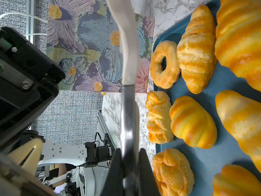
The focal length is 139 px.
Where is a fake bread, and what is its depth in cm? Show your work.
Location: (193, 122)
Opposite edges: (179, 138), (205, 110)
Apparent size = √((205 − 179)² + (138 − 110)²) = 38 px
Real size ≈ 6.2 cm
Distance = focal length × real size ÷ apparent size = 139 × 6.2 ÷ 38 = 22.7 cm
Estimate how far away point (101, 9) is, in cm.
33.8
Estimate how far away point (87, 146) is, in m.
0.60
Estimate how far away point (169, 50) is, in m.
0.30
